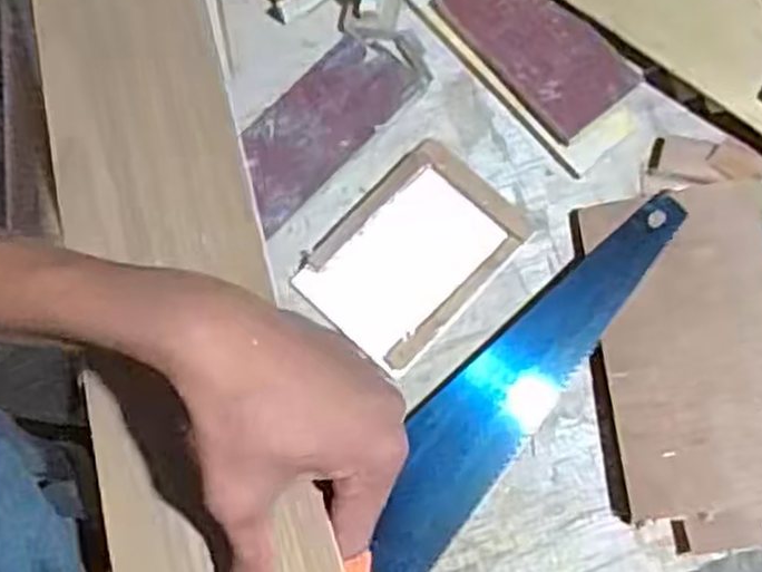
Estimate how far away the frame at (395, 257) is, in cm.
78.3
